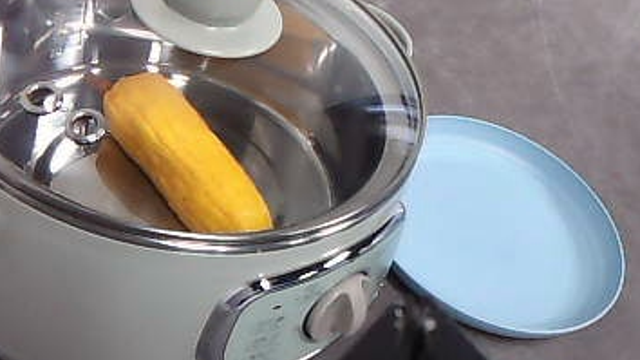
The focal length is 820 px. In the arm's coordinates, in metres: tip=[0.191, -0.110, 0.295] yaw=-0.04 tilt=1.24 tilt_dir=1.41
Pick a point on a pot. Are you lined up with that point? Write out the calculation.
Pot: pixel (47, 246)
Spot straight below the gripper: below the picture
Error right in the picture ≈ -0.095 m
Error up in the picture ≈ 0.141 m
Picture right, in the arm's axes = (cos(yaw), sin(yaw)) = (cos(-0.04), sin(-0.04)) = (0.999, -0.040)
Picture up, in the arm's axes = (-sin(yaw), cos(yaw)) = (0.040, 0.999)
Move = error right * picture right + error up * picture up = -0.095 * (0.999, -0.040) + 0.141 * (0.040, 0.999) = (-0.089, 0.145) m
New position = tip + move = (0.191, -0.110) + (-0.089, 0.145) = (0.102, 0.035) m
Distance to move = sqrt((-0.089)^2 + 0.145^2) = 0.170 m
Lined up (within 0.02 m)? 0.170 >= 0.02, so no
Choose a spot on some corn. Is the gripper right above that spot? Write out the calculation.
Corn: pixel (165, 134)
Spot straight below the gripper: below the picture
Error right in the picture ≈ -0.070 m
Error up in the picture ≈ 0.252 m
Picture right, in the arm's axes = (cos(yaw), sin(yaw)) = (cos(-0.04), sin(-0.04)) = (0.999, -0.040)
Picture up, in the arm's axes = (-sin(yaw), cos(yaw)) = (0.040, 0.999)
Move = error right * picture right + error up * picture up = -0.070 * (0.999, -0.040) + 0.252 * (0.040, 0.999) = (-0.060, 0.255) m
New position = tip + move = (0.191, -0.110) + (-0.060, 0.255) = (0.131, 0.145) m
Distance to move = sqrt((-0.060)^2 + 0.255^2) = 0.262 m
Lined up (within 0.02 m)? 0.262 >= 0.02, so no
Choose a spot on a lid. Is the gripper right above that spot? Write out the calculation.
Lid: pixel (56, 8)
Spot straight below the gripper: below the picture
Error right in the picture ≈ -0.142 m
Error up in the picture ≈ 0.309 m
Picture right, in the arm's axes = (cos(yaw), sin(yaw)) = (cos(-0.04), sin(-0.04)) = (0.999, -0.040)
Picture up, in the arm's axes = (-sin(yaw), cos(yaw)) = (0.040, 0.999)
Move = error right * picture right + error up * picture up = -0.142 * (0.999, -0.040) + 0.309 * (0.040, 0.999) = (-0.129, 0.314) m
New position = tip + move = (0.191, -0.110) + (-0.129, 0.314) = (0.062, 0.204) m
Distance to move = sqrt((-0.129)^2 + 0.314^2) = 0.339 m
Lined up (within 0.02 m)? 0.339 >= 0.02, so no
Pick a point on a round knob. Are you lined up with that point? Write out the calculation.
Round knob: pixel (340, 310)
Spot straight below the gripper: below the picture
Error right in the picture ≈ 0.031 m
Error up in the picture ≈ 0.161 m
Picture right, in the arm's axes = (cos(yaw), sin(yaw)) = (cos(-0.04), sin(-0.04)) = (0.999, -0.040)
Picture up, in the arm's axes = (-sin(yaw), cos(yaw)) = (0.040, 0.999)
Move = error right * picture right + error up * picture up = 0.031 * (0.999, -0.040) + 0.161 * (0.040, 0.999) = (0.037, 0.160) m
New position = tip + move = (0.191, -0.110) + (0.037, 0.160) = (0.228, 0.050) m
Distance to move = sqrt(0.037^2 + 0.160^2) = 0.164 m
Lined up (within 0.02 m)? 0.164 >= 0.02, so no
